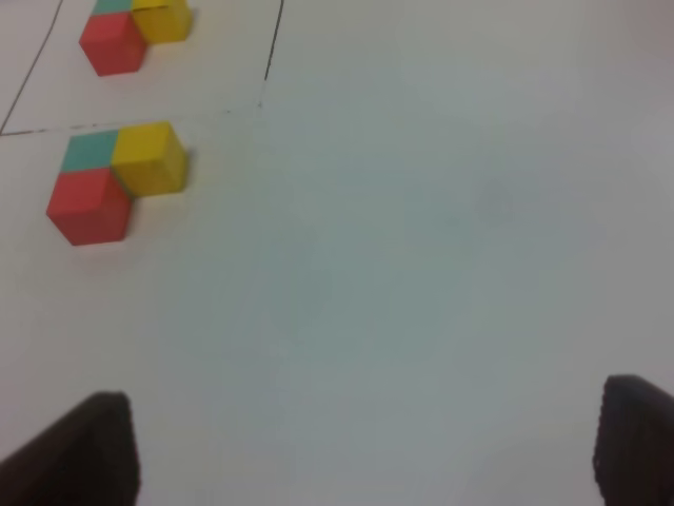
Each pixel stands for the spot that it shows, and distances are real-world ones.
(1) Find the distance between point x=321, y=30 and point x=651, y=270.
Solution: 36.9 centimetres
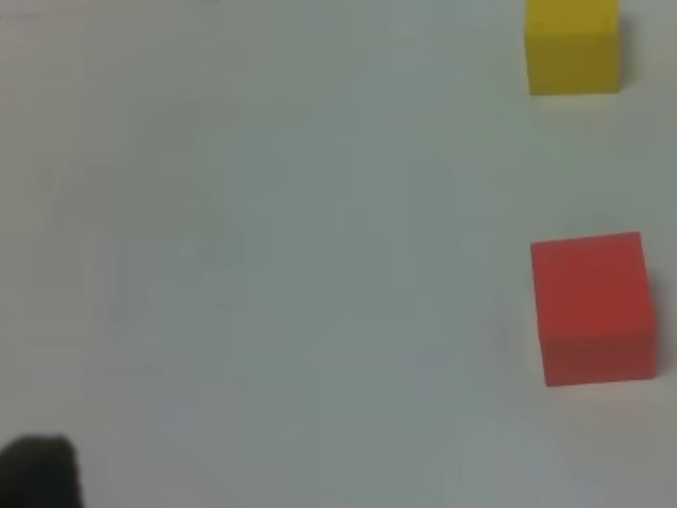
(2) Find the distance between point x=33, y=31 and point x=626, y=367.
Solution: 36.7 centimetres
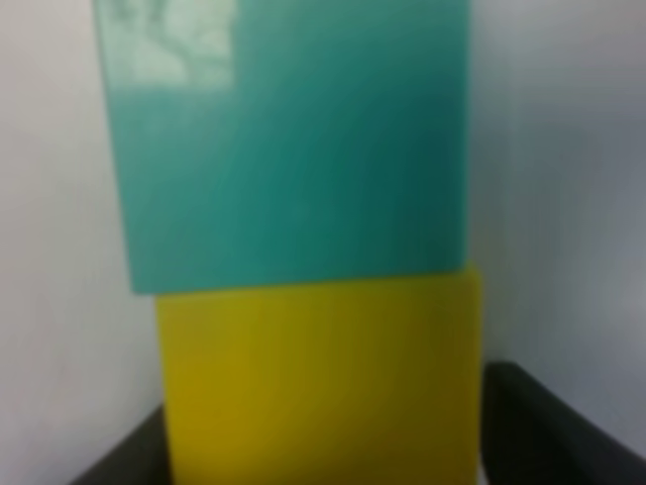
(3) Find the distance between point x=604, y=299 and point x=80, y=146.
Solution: 9.4 centimetres
